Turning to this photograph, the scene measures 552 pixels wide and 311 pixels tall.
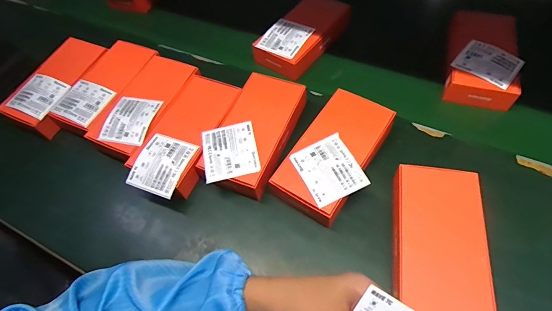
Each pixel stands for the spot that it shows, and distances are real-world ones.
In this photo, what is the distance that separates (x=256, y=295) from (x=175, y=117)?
0.32 m

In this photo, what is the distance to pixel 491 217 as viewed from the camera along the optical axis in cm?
42.4

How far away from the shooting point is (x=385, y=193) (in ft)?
1.45

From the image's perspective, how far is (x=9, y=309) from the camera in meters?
0.32

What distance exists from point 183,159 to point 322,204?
199mm

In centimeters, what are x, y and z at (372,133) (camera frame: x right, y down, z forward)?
(12.8, -3.0, 43.4)

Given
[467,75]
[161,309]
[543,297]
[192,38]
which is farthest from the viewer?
[192,38]

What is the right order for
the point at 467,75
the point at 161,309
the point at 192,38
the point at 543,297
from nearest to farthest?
the point at 161,309, the point at 543,297, the point at 467,75, the point at 192,38

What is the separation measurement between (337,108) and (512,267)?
289 millimetres

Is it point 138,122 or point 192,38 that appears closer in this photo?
point 138,122

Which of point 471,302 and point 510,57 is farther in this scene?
point 510,57

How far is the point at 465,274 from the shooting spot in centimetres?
34.1

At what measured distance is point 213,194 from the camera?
46.0 cm

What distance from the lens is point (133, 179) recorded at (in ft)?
1.48

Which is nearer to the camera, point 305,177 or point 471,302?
point 471,302

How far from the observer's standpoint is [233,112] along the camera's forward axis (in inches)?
19.13

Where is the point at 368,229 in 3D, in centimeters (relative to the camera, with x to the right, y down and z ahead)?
(11.8, 9.4, 41.7)

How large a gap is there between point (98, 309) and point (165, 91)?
42.5 cm

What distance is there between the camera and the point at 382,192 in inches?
17.46

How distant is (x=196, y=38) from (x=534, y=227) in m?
1.33

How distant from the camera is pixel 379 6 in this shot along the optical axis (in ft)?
2.23

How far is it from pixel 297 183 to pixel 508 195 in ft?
0.93

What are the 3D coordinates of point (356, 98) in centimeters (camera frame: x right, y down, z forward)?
(11.5, -8.1, 47.1)
